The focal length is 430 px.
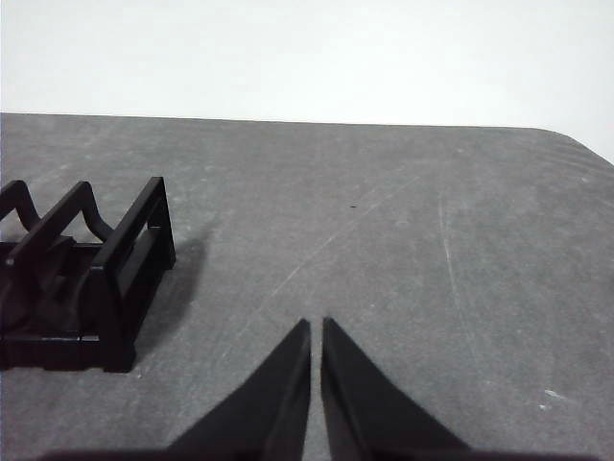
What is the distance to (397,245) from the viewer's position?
0.404 meters

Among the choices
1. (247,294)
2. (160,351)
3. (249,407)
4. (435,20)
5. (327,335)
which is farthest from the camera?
(435,20)

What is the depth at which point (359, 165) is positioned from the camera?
565 mm

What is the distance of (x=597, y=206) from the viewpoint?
1.613 ft

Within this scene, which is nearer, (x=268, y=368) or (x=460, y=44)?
(x=268, y=368)

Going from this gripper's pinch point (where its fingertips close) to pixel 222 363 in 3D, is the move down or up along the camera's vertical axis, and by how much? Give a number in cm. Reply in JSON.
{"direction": "down", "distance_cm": 5.6}

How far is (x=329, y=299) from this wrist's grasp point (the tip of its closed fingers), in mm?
212

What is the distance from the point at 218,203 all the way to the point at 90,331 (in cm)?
21.9

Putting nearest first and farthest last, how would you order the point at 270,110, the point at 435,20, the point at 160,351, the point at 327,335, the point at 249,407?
1. the point at 249,407
2. the point at 327,335
3. the point at 160,351
4. the point at 435,20
5. the point at 270,110

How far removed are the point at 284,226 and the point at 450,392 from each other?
0.221 m

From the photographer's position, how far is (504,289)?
1.160 feet

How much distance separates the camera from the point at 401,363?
28.1 cm

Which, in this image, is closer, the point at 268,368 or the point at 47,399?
the point at 268,368

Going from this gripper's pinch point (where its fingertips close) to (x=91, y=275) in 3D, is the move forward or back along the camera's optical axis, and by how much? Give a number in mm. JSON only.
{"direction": "forward", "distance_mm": 106}

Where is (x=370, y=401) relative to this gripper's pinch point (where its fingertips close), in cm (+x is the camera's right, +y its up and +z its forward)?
(0.9, -0.1, -4.5)

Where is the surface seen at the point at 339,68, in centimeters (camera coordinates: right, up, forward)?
(3.8, 24.8, 66.9)

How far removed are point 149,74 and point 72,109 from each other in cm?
14.2

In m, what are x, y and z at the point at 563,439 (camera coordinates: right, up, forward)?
(0.138, -0.116, 0.239)

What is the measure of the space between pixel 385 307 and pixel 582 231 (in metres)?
0.253

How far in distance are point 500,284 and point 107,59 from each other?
0.628m

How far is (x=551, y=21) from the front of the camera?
2.099ft

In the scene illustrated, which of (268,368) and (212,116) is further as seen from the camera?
(212,116)

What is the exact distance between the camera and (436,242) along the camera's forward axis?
1.351ft

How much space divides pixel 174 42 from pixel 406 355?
575mm

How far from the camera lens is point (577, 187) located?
0.535m

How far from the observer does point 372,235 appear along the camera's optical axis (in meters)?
0.417

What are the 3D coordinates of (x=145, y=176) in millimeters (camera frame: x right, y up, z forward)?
(-198, 62, 509)
